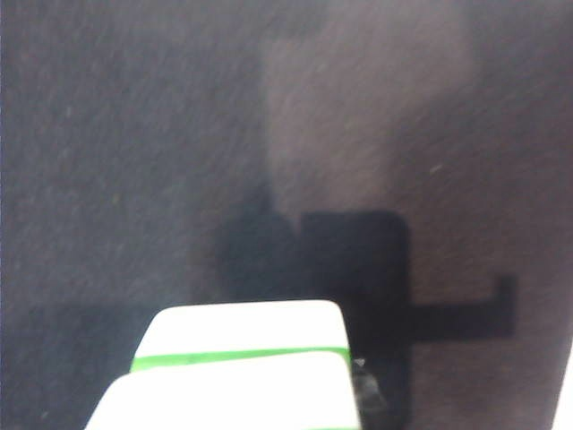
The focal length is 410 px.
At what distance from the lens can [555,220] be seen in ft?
0.380

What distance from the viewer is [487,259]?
0.378ft

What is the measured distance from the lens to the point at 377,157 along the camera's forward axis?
4.27 inches

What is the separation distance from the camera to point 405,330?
11.6 centimetres

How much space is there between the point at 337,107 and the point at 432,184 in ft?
0.110

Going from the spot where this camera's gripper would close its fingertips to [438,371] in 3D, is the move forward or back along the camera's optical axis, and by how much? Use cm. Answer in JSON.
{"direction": "forward", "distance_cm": 2.3}

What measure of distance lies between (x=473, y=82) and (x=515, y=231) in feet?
0.141

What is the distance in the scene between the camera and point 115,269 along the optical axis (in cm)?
10.6

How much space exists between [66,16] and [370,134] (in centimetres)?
8.0

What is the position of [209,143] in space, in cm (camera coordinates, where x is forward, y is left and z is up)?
(10.4, 2.2, 1.9)

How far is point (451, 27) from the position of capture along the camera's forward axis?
0.106 meters

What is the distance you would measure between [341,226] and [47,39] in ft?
0.281

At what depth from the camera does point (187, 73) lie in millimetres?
102

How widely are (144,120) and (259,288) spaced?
5.2 cm

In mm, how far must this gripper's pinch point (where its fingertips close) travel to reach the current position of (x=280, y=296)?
23

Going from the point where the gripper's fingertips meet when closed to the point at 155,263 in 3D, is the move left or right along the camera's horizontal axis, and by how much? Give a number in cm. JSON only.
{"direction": "left", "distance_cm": 2.7}

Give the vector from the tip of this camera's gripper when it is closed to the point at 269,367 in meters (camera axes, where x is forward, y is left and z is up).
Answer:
(-0.027, -0.005, 0.013)

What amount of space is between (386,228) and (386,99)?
3.4 cm

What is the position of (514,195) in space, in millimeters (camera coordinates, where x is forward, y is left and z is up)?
(114, -61, 6)

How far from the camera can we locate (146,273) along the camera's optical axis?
107mm

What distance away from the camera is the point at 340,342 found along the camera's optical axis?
0.081m

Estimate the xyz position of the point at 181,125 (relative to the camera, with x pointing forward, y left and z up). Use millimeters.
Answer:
(103, 29, 23)
